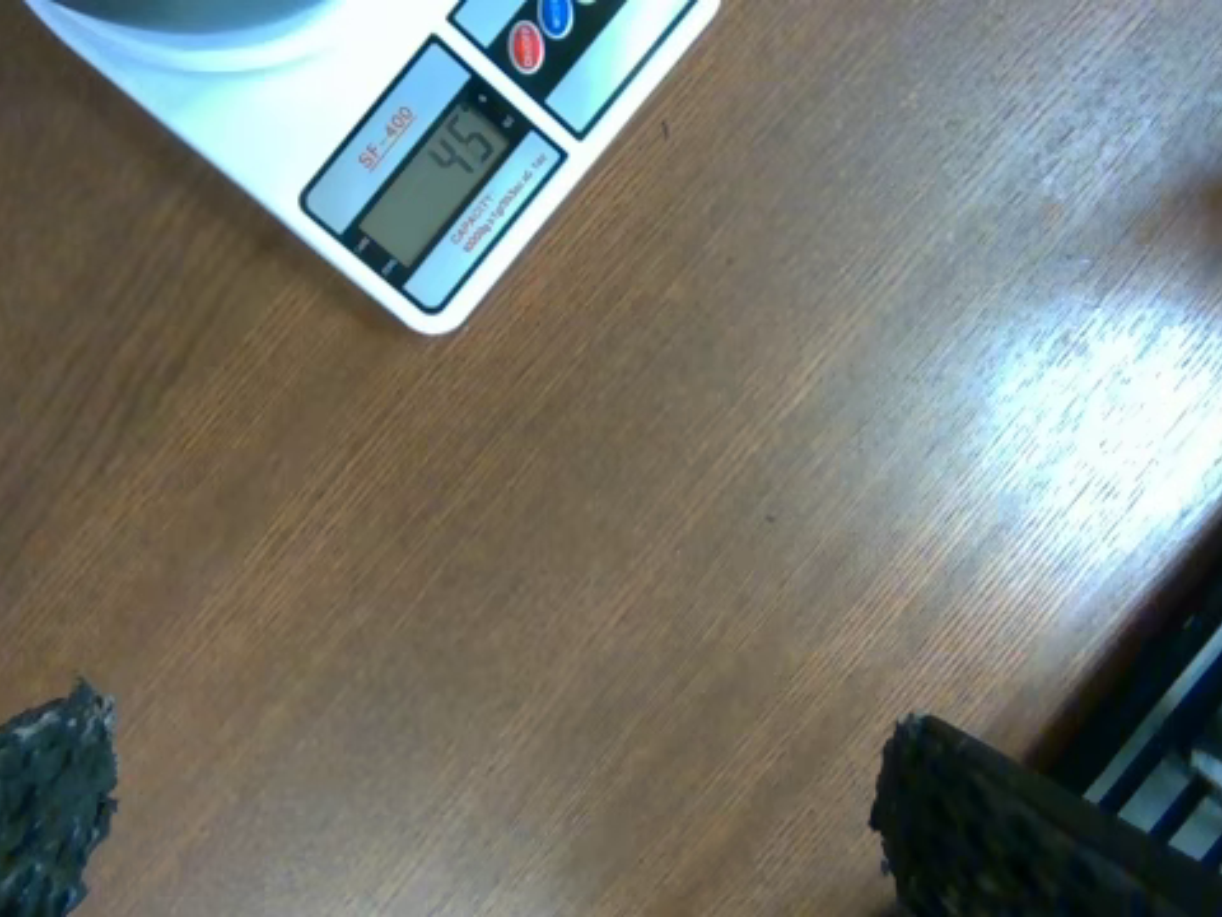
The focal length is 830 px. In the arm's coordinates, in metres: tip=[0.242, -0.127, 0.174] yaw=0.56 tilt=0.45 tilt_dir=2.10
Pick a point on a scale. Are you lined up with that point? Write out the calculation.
Scale: at (411, 118)
Where the gripper would land: (498, 555)
Error right in the picture ≈ -0.029 m
Error up in the picture ≈ 0.138 m
Picture right, in the arm's axes = (cos(yaw), sin(yaw)) = (cos(0.56), sin(0.56)) = (0.847, 0.531)
Picture up, in the arm's axes = (-sin(yaw), cos(yaw)) = (-0.531, 0.847)
Move = error right · picture right + error up · picture up = -0.029 · (0.847, 0.531) + 0.138 · (-0.531, 0.847) = (-0.098, 0.101) m
New position = tip + move = (0.242, -0.127) + (-0.098, 0.101) = (0.144, -0.026) m
Distance to move = √((-0.098)² + 0.101²) = 0.141 m
Lined up (within 0.02 m)? 0.141 ≥ 0.02, so no
